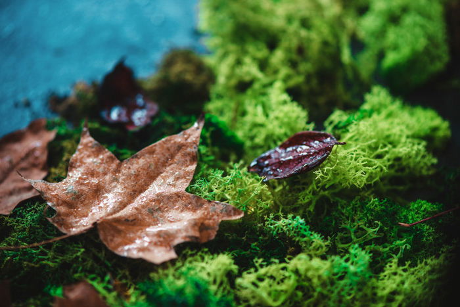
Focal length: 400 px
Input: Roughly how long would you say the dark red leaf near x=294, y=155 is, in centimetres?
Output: 4.4
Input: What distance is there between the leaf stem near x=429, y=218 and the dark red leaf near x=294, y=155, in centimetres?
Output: 6.1
